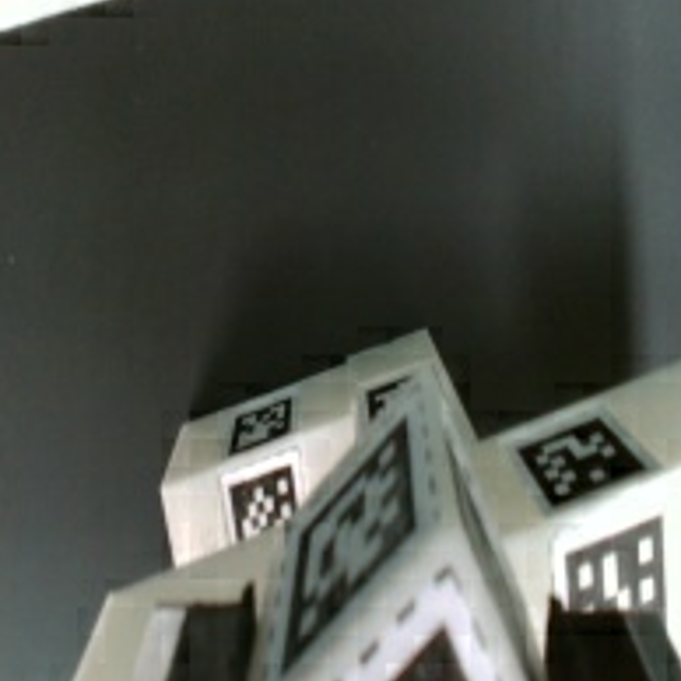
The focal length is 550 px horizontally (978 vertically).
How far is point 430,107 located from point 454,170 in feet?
0.051

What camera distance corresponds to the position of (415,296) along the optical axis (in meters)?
0.203

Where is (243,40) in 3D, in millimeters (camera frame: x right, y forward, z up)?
(-32, 188, 57)

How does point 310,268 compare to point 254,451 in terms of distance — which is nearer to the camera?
point 254,451

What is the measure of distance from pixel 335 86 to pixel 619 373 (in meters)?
0.124

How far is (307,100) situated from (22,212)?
9.9cm

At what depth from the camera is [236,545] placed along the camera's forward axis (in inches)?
5.07

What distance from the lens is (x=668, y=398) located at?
130 millimetres

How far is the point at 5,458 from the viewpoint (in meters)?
0.205

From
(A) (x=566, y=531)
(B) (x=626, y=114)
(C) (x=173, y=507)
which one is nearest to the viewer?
(A) (x=566, y=531)

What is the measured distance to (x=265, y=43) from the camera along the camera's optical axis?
0.620ft

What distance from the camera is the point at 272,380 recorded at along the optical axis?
0.205m

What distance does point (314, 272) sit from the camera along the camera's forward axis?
20.0 cm

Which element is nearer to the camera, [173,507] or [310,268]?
[173,507]

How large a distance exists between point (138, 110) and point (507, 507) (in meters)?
0.141

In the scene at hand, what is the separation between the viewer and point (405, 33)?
190 mm

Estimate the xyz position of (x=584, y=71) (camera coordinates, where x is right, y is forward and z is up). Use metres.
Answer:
(0.086, 0.194, 0.054)

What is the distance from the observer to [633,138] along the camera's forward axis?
7.79 inches

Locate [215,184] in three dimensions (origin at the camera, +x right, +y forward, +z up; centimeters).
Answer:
(-4.3, 19.4, 3.0)

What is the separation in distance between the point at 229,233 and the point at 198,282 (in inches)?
0.59

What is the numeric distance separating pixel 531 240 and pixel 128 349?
0.484 ft

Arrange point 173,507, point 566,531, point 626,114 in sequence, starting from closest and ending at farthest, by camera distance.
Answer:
point 566,531
point 173,507
point 626,114
